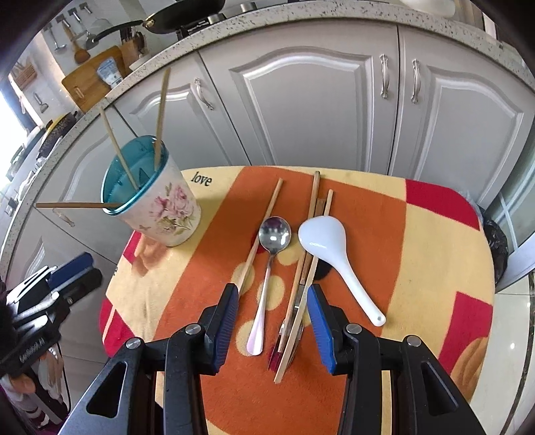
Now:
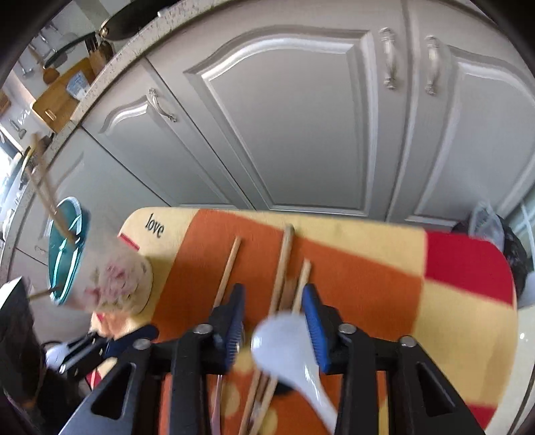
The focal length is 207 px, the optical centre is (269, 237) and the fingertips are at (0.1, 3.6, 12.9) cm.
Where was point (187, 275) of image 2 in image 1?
[237, 206]
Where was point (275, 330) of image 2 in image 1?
[315, 224]
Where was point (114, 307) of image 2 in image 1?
[170, 225]
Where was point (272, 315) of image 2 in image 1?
[310, 218]
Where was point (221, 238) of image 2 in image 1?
[266, 181]
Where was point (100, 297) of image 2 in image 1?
[165, 209]
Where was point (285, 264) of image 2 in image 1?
[316, 192]
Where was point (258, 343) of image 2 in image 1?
[303, 232]
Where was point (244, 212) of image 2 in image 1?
[282, 167]
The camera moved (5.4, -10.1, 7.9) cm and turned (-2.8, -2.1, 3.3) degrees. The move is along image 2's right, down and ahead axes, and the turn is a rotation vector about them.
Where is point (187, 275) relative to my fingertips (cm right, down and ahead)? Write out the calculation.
Match in image 1: (237, 206)
Lens distortion: small
With the camera's turn undone = (237, 206) rotated by (2.8, 2.1, -3.3) degrees = (242, 197)
Parallax in y = 197 - 275 = -78 px
Pixels from centre = 197 - 237 = -40 px
Depth = (focal length × move down - pixels from centre × move ahead) / parallax = (207 × (-10.1) - (-40) × 7.9) / (-78) = (-2090.7 - (-316)) / (-78) = -1774.7 / (-78) = 22.8 cm
Right of the camera ≈ -9.6 cm
Down from the camera ≈ 4.4 cm
Offset = (right, down, depth) - fingertips = (-9.6, 4.4, 22.8) - (0.1, 3.6, 12.9) = (-9.7, 0.8, 9.9) cm
Between the fingers? no
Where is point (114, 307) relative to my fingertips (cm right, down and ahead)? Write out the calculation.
Match in image 1: (170, 225)
Lens distortion: too large to triangulate
Depth ≈ 17.9 cm
Right of the camera ≈ -17.9 cm
Down from the camera ≈ 8.0 cm
Offset = (right, down, depth) - fingertips = (-17.9, 8.0, 17.9) - (0.1, 3.6, 12.9) = (-18.0, 4.4, 5.0) cm
Between the fingers? no
